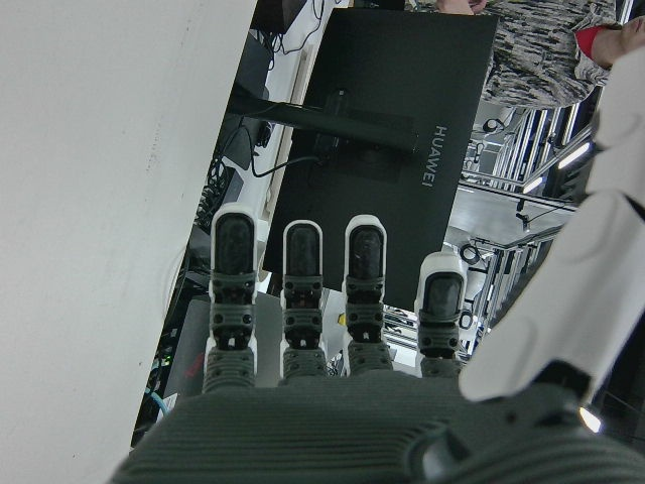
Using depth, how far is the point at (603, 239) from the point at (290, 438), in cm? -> 5.8 cm
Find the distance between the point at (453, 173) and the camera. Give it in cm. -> 62.5 cm
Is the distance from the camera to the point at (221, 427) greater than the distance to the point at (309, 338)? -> no
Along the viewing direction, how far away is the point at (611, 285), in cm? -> 6.7 cm
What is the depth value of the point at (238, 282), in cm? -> 18.1 cm
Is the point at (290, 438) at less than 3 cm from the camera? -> no
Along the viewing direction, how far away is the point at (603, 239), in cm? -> 6.9 cm
